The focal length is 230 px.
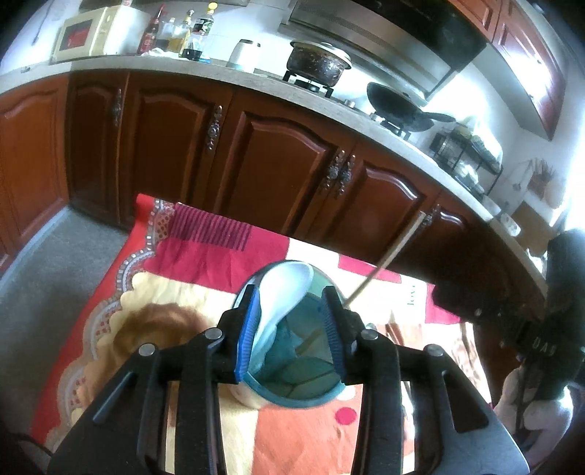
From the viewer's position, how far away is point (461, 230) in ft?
2.643

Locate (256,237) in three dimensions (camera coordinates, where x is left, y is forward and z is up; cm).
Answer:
(5.3, 36.3, 0.2)

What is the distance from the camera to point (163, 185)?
725 millimetres

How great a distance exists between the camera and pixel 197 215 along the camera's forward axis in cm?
34.6

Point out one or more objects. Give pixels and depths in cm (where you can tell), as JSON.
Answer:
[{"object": "wooden chopstick", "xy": [387, 261]}, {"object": "teal-rimmed utensil holder", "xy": [292, 380]}, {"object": "white spoon", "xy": [281, 292], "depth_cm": 19.5}]

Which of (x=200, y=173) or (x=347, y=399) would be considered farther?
(x=200, y=173)

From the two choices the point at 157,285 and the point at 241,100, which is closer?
the point at 157,285

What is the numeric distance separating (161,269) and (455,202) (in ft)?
3.242

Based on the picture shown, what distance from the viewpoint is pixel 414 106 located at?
64.2 centimetres

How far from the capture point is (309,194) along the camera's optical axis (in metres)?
0.746

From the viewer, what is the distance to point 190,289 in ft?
0.975

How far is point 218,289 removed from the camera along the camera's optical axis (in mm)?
314

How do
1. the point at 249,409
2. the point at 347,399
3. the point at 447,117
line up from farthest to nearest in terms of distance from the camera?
the point at 447,117, the point at 347,399, the point at 249,409

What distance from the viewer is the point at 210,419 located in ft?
0.139

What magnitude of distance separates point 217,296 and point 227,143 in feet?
1.680

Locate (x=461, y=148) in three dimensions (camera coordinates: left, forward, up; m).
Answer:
(-0.965, 0.910, 0.505)

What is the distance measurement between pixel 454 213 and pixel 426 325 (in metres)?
0.607

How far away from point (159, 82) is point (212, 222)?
567 millimetres
